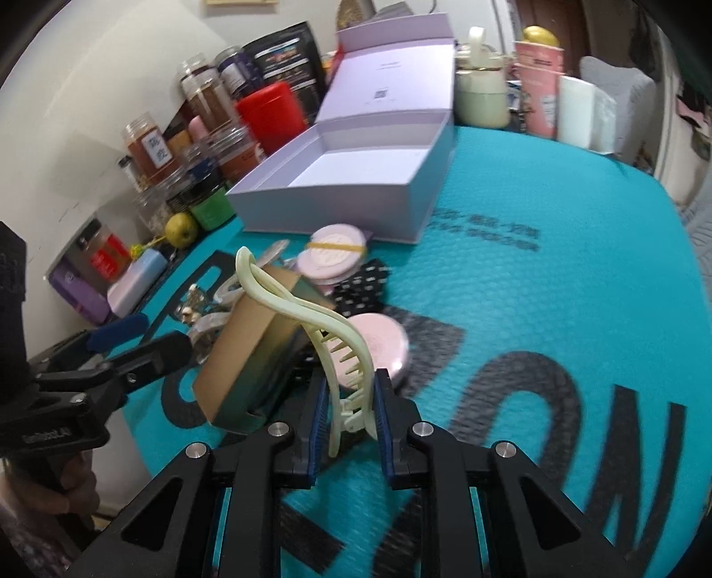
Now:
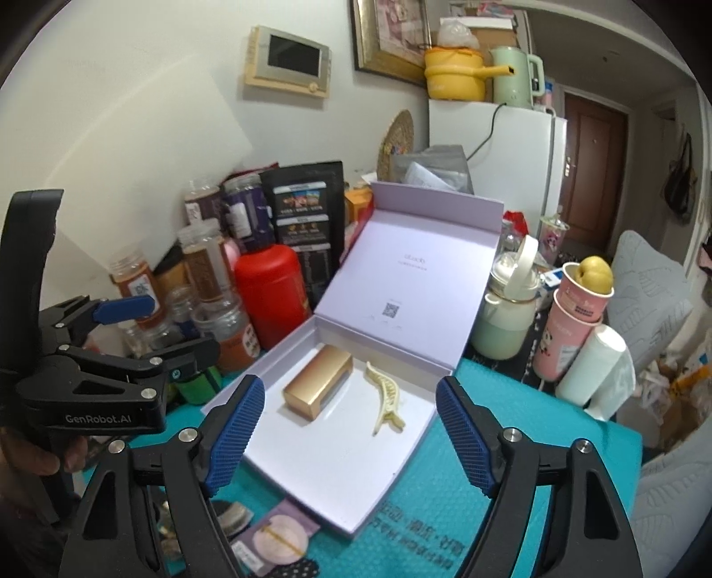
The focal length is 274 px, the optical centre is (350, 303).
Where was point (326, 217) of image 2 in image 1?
[305, 60]
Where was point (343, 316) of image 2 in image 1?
[341, 113]
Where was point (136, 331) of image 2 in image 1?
[149, 196]
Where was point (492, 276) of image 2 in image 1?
[456, 58]
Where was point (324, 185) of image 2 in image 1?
[297, 40]
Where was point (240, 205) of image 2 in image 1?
[231, 65]
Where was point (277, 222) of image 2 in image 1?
[264, 76]
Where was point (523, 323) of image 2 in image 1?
[498, 86]
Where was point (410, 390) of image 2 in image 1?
[421, 147]
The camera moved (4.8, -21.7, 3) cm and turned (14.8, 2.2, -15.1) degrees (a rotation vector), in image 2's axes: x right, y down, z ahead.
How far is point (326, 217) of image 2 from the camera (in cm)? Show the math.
Same point in image 1: (305, 60)
Lens distortion: too large to triangulate
Depth ≈ 42.3 cm
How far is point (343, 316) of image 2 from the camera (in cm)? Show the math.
Same point in image 1: (341, 113)
Lens distortion: too large to triangulate
Depth ≈ 39.4 cm
